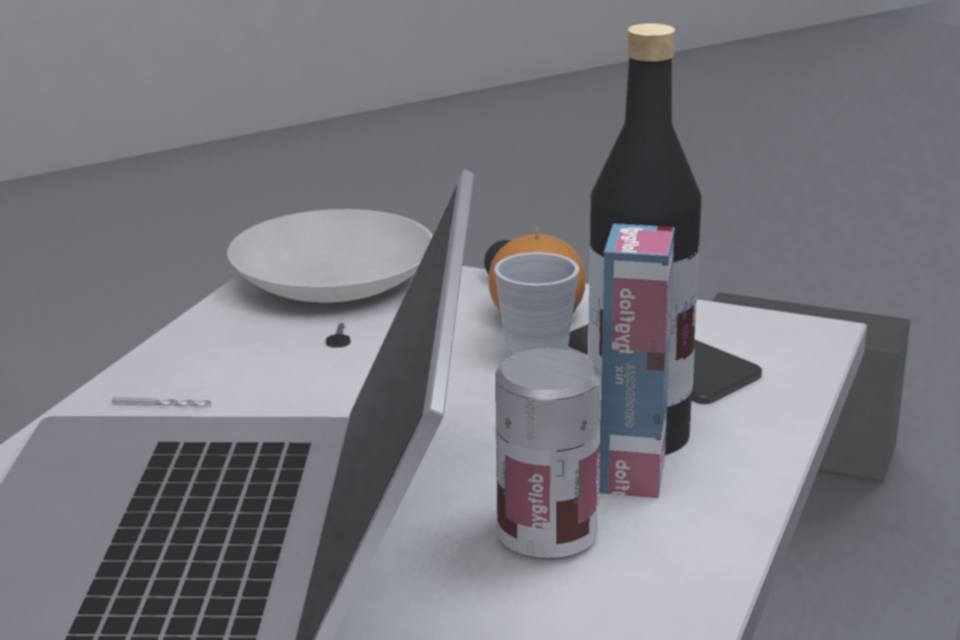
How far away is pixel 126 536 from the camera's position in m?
0.958

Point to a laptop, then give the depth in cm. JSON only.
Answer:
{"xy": [228, 497], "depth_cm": 100.2}

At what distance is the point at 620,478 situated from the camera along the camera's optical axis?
1.013m

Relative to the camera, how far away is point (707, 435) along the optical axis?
1.092 meters

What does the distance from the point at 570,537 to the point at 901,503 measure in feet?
5.218

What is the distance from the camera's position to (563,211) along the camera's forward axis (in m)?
3.625

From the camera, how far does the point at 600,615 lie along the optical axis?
895 mm

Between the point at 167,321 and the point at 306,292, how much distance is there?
6.157ft

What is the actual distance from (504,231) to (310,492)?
8.306ft

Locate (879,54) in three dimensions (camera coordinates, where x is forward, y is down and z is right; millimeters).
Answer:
(4902, -876, 1318)

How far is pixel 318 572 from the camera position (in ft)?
2.851

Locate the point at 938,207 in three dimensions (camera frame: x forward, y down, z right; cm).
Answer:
(360.8, -27.3, 111.3)

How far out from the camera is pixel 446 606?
90.6 centimetres

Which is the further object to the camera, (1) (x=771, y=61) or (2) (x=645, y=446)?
(1) (x=771, y=61)

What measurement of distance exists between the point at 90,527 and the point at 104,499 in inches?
1.36

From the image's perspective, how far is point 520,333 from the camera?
1.167 m

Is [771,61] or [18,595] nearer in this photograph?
[18,595]

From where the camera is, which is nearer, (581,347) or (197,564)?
(197,564)
